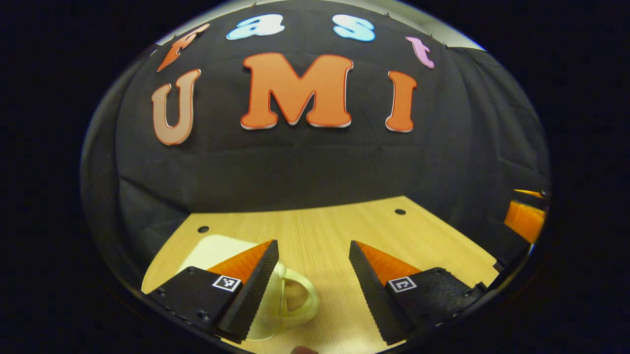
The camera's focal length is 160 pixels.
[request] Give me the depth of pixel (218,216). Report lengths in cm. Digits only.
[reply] 56.2
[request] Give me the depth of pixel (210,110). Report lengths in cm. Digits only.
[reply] 38.4
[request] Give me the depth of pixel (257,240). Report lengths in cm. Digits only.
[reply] 46.1
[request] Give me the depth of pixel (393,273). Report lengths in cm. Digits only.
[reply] 8.3
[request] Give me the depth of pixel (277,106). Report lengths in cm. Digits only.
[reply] 42.9
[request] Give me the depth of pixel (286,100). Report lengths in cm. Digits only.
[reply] 42.4
